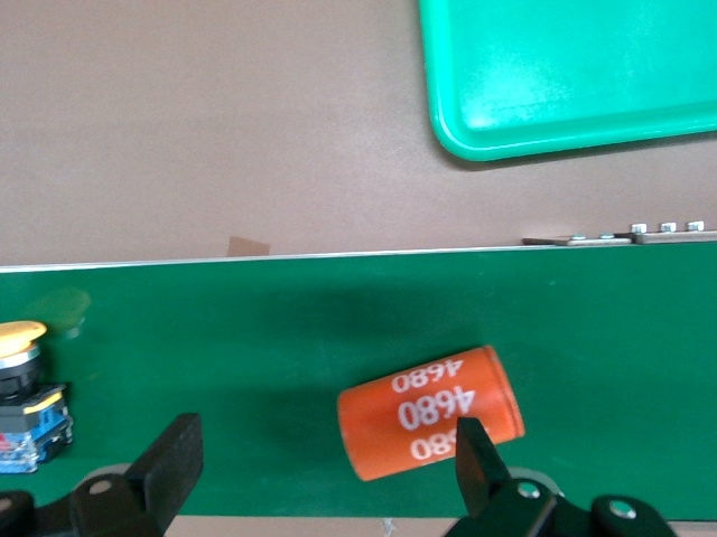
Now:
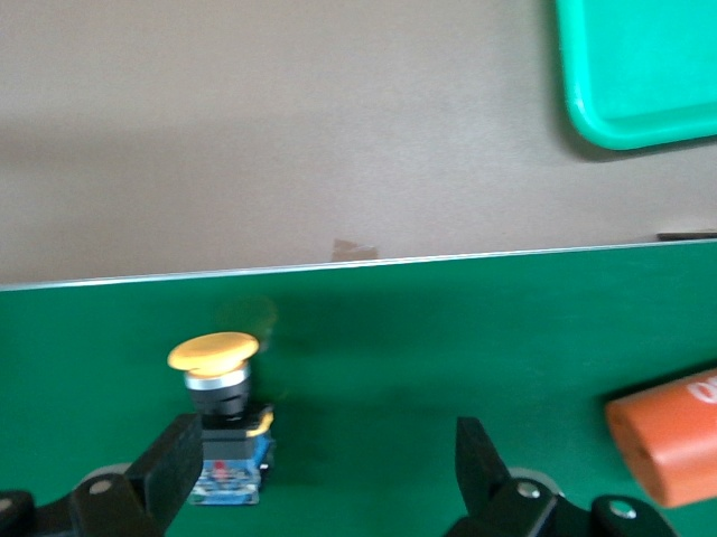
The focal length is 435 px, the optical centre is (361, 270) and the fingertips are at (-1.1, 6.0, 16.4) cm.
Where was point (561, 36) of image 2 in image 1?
[426, 55]
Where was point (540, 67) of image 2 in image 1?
[417, 81]
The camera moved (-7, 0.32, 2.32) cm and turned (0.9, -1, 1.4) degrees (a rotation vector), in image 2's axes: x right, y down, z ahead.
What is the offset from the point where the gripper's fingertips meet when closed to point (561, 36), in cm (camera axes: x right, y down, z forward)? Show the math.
In image 1: (426, 55)
Lens distortion: small
Without the rotation = (426, 55) rotated by (-0.9, 1, -1.4) degrees = (428, 61)
Shift in x = 428 − 561 = -133 px
Pixels from centre = 428 − 361 = 67 px
Depth = (focal length × move right − pixels from centre × move ahead) ÷ shift = (435 × (-7) − 67 × 2.32) ÷ (-133) = (-3045 − 155.44) ÷ (-133) = -3200.44 ÷ (-133) = 24.1 cm
Right of the camera ≈ 11.3 cm
Down from the camera ≈ -13.2 cm
Offset = (right, down, depth) − fingertips = (11.3, -13.2, 24.1) − (-1.1, 6.0, 16.4) = (12.4, -19.2, 7.7) cm
Is that point where the fingertips would close? no
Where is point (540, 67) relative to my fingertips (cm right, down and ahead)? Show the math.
In image 1: (417, 81)
Lens distortion: small
Without the rotation = (417, 81) rotated by (-0.9, 1, -1.4) degrees = (420, 87)
Shift in x = 420 − 540 = -120 px
Pixels from centre = 420 − 361 = 59 px
Depth = (focal length × move right − pixels from centre × move ahead) ÷ shift = (435 × (-7) − 59 × 2.32) ÷ (-120) = (-3045 − 136.88) ÷ (-120) = -3181.88 ÷ (-120) = 26.5 cm
Right of the camera ≈ 11.0 cm
Down from the camera ≈ -12.5 cm
Offset = (right, down, depth) − fingertips = (11.0, -12.5, 26.5) − (-1.1, 6.0, 16.4) = (12.1, -18.5, 10.1) cm
Is that point where the fingertips would close? no
